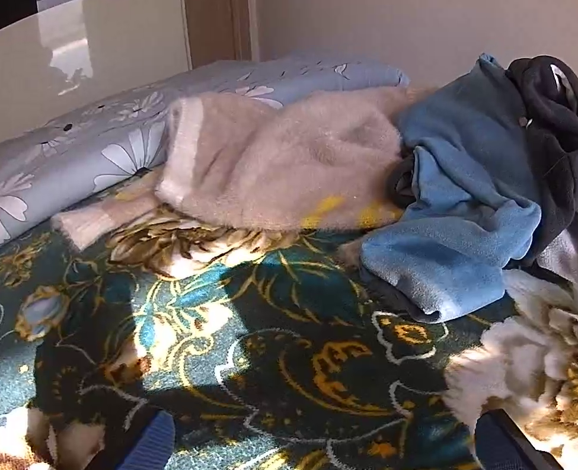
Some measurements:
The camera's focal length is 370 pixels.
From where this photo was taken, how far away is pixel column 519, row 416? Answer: Approximately 16 cm.
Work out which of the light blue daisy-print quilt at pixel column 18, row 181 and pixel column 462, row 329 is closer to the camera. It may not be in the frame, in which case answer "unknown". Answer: Pixel column 462, row 329.
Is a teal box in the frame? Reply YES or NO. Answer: NO.
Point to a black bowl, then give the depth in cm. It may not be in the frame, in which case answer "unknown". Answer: unknown
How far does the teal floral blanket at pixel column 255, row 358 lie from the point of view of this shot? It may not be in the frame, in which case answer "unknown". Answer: Approximately 22 cm.
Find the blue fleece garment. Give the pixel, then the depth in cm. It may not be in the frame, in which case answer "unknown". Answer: column 463, row 205, 28 cm
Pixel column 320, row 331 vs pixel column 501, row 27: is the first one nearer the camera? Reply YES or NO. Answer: YES.
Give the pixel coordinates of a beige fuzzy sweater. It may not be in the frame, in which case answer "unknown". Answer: column 279, row 163
